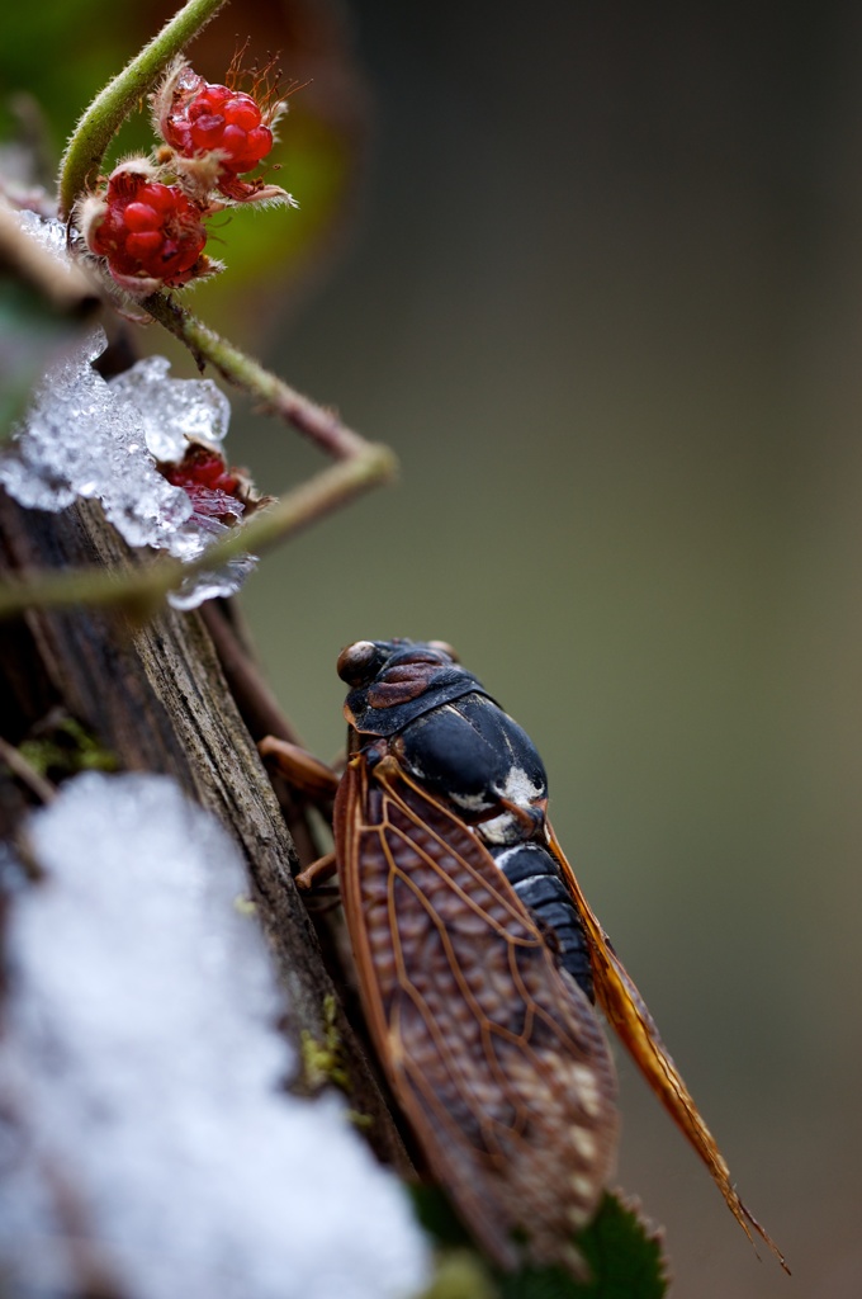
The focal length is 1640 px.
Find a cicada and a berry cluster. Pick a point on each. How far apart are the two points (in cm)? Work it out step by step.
Cicada: pixel (486, 957), depth ≈ 13.3 cm
Berry cluster: pixel (179, 184), depth ≈ 13.1 cm
Gap across the image ≈ 6.7 cm
Depth gap = 13.3 - 13.1 = 0.2 cm
Straight-line distance = sqrt(gap across the image^2 + depth gap^2) = sqrt(6.7^2 + 0.2^2) = 6.7 cm
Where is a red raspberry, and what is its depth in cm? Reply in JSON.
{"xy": [147, 230], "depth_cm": 13.0}
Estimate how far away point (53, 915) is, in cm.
10.7
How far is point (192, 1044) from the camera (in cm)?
10.7
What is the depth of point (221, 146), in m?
0.131
